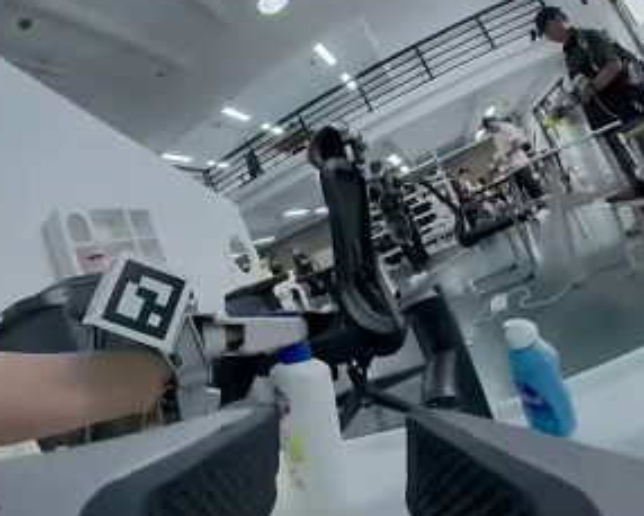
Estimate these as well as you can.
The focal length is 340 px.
Operator: What's the depth of the bottle at (305, 426) in this frame? Measure in cm.
Robot: Depth: 30.0 centimetres.
Operator: What's the depth of pixel (106, 406) in this frame? Measure in cm.
Robot: Depth: 22.3 centimetres.
Operator: What's the depth of pixel (431, 377) in this frame? Measure in cm.
Robot: Depth: 24.9 centimetres.
Operator: What's the depth of pixel (386, 294) in this frame? Measure in cm.
Robot: Depth: 121.2 centimetres.
Operator: What's the depth of pixel (588, 438) in this frame? Measure in cm.
Robot: Depth: 23.4 centimetres.
Operator: What's the depth of pixel (624, 397) in this frame? Measure in cm.
Robot: Depth: 24.4 centimetres.
Operator: whether pixel (131, 149) is farther from the viewer than pixel (352, 192)
Return a boolean.
Robot: true
Operator: From the bottle at (305, 426), how far is pixel (106, 406)? Measure in cm.
Robot: roughly 17.1 centimetres
